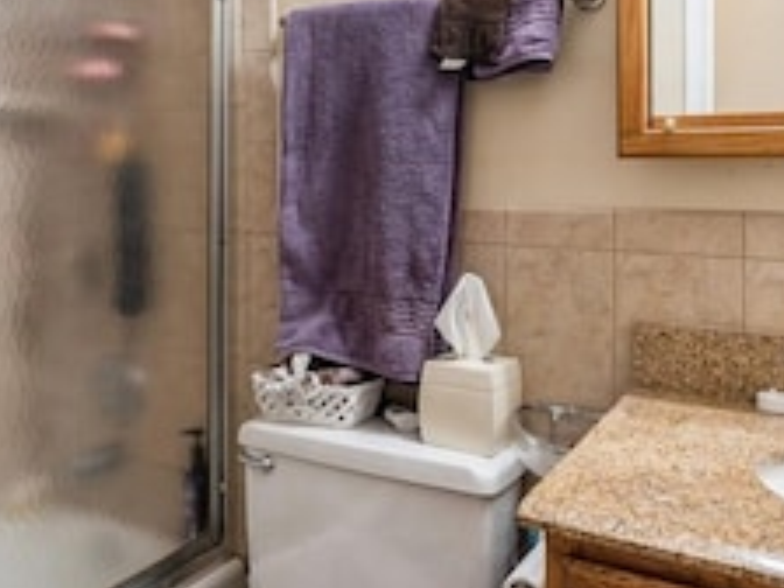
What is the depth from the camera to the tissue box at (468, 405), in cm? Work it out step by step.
Edge pixels: (417, 405), (520, 405)
Physical size across the view ≈ 16.2 cm
Size in pixels = 520 - 417 = 103 px
Focal length ≈ 830 px
Depth = focal length × physical size / size in pixels = 830 × 16.2 / 103 = 130.5 cm
